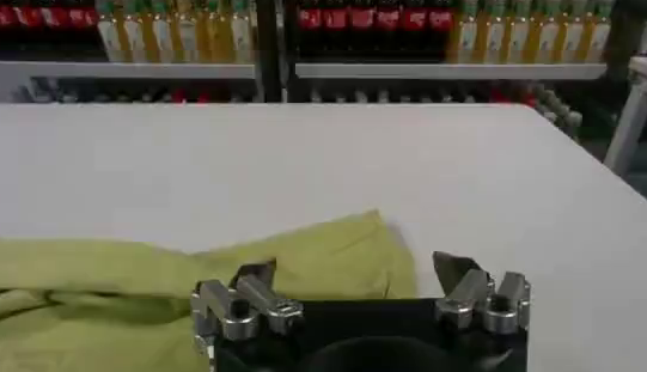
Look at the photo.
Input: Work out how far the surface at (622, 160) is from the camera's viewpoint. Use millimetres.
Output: 989
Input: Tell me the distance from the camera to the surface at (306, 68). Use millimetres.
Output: 1092
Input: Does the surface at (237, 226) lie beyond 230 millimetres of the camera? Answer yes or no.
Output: Yes
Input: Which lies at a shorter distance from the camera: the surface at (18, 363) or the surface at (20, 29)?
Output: surface at (18, 363)
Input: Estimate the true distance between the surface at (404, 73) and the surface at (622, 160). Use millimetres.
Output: 622
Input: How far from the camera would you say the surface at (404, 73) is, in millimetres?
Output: 1092
